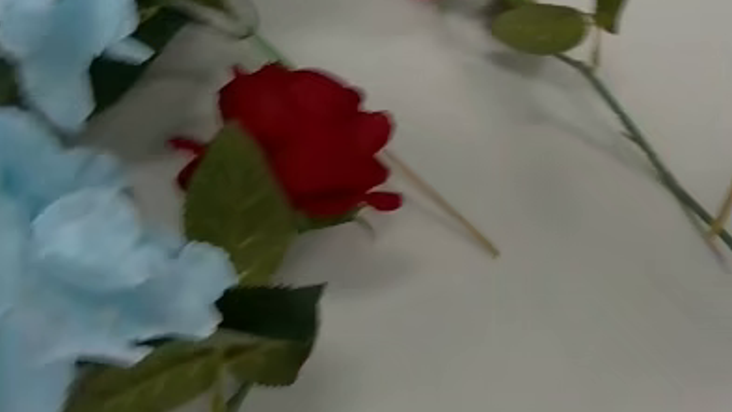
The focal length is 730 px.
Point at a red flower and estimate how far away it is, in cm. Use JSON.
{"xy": [319, 140], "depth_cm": 28.5}
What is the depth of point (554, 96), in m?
0.45
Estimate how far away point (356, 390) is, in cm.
32.7
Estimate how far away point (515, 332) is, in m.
0.38
